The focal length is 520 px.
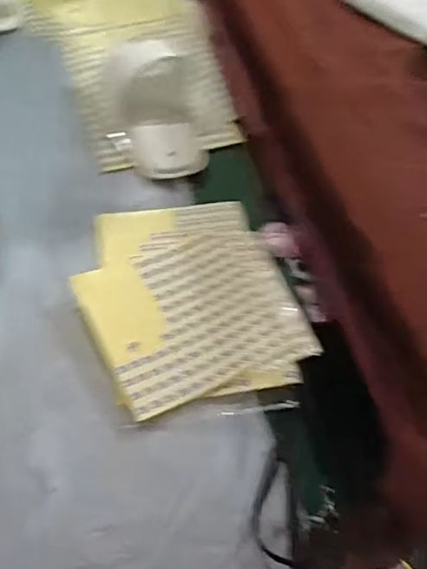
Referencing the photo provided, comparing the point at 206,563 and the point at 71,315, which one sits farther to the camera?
the point at 71,315

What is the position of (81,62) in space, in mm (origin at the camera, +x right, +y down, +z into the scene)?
(-174, -286, 666)

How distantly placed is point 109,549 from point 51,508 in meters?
0.059

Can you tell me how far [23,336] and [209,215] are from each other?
0.797ft

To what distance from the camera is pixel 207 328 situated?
51.3cm

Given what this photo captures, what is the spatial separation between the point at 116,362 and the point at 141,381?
2.9 cm

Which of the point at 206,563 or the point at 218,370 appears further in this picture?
the point at 218,370

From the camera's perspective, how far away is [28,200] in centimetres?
55.7

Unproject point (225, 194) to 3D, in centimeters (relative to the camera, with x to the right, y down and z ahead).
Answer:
(1.0, -10.1, 60.9)

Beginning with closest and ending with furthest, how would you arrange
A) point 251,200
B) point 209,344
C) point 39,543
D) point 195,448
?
point 39,543 → point 195,448 → point 209,344 → point 251,200

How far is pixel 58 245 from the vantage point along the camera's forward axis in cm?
54.2

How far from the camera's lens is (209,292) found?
53.4cm

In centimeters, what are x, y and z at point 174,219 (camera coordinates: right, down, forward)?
(-4.6, -7.0, 57.8)

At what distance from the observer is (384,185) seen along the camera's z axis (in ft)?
1.815

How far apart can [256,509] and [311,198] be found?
0.283 m

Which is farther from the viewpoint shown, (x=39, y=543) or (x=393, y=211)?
(x=393, y=211)

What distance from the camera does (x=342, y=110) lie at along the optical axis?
576mm

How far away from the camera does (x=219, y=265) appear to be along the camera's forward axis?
55.2cm

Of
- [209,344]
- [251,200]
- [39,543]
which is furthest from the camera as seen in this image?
[251,200]

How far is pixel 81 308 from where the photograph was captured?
0.488 metres

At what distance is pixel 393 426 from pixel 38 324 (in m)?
0.323

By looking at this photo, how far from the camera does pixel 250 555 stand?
0.426m

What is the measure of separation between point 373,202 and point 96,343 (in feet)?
1.016
